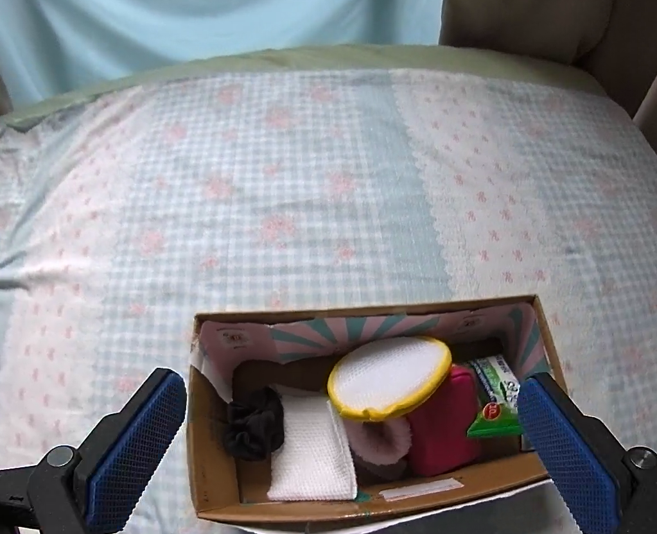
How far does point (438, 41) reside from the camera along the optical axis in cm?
79.7

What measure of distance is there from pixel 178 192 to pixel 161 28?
627 mm

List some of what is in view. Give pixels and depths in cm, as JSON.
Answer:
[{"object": "magenta pouch", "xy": [447, 427], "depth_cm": 31.5}, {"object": "white folded cloth", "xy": [311, 456], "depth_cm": 33.7}, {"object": "open cardboard box", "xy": [212, 446], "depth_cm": 30.6}, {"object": "black scrunchie", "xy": [254, 430], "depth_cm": 32.5}, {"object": "bed", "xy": [288, 203], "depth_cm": 51.2}, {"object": "green wipes pack", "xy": [494, 401], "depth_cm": 31.8}]

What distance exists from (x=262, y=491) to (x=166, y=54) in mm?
1036

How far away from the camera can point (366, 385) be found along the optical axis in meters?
0.313

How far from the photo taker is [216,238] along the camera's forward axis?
0.490 m

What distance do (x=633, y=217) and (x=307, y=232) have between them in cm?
51.6

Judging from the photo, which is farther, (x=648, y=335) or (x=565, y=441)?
(x=648, y=335)

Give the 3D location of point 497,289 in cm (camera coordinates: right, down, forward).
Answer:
(20.4, 2.8, 45.0)

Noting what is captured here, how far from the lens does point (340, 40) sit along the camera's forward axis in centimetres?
92.7

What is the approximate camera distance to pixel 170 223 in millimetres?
505

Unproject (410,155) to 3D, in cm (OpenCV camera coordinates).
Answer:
(11.8, -16.4, 55.5)

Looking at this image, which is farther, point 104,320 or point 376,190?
point 376,190

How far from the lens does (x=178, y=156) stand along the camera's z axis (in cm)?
56.7

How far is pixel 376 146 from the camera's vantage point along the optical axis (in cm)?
56.6

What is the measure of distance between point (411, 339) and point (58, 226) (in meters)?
0.536

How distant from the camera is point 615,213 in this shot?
0.500 meters

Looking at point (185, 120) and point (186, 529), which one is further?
point (185, 120)
